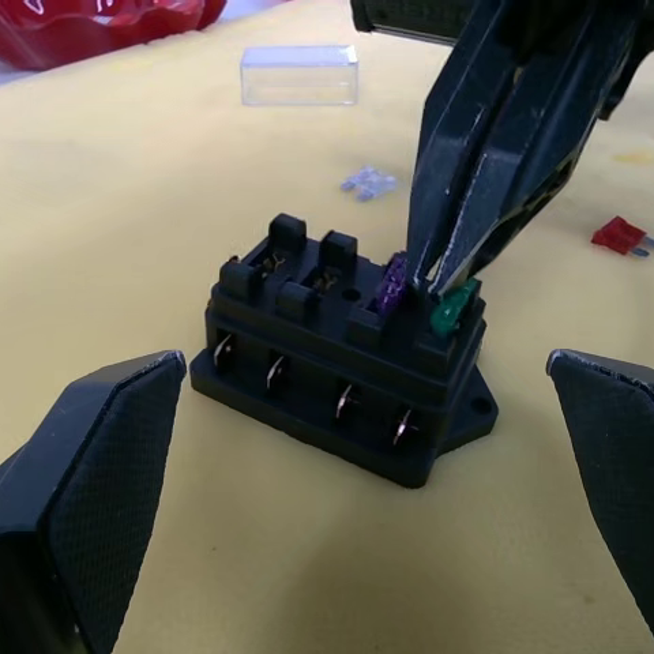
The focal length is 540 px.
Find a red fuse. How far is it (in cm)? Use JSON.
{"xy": [623, 236], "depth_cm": 19.7}
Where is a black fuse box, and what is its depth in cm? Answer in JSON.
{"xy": [342, 388], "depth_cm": 12.8}
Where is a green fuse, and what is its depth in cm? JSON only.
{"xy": [453, 311], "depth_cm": 11.6}
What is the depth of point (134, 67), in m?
0.369
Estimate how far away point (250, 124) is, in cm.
28.8
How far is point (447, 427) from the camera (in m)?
0.125
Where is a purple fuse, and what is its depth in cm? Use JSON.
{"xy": [394, 285], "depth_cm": 12.4}
